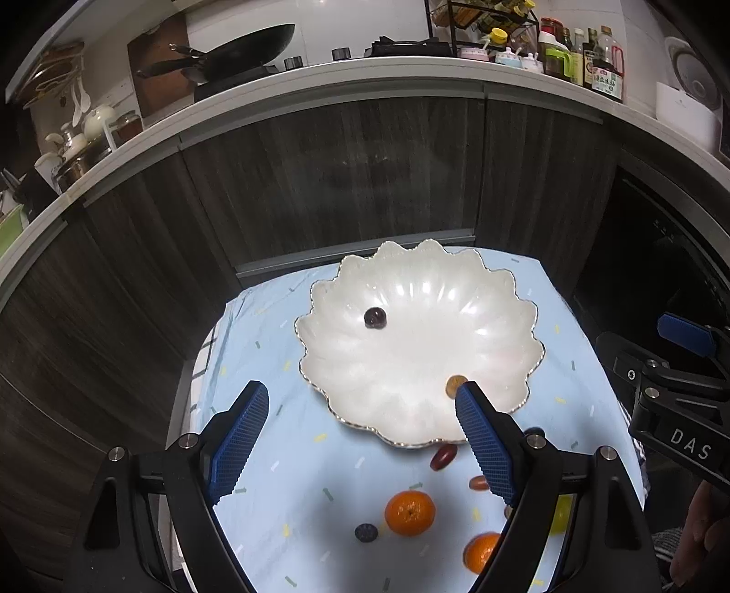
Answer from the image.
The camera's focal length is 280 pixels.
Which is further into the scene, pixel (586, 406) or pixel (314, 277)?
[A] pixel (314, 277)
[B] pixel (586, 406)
[A] pixel (314, 277)
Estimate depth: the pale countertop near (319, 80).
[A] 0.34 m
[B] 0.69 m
[A] 0.34 m
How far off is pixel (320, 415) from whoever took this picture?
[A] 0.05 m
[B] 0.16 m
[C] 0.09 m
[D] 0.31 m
[D] 0.31 m
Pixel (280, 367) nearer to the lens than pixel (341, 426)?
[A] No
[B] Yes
[A] No
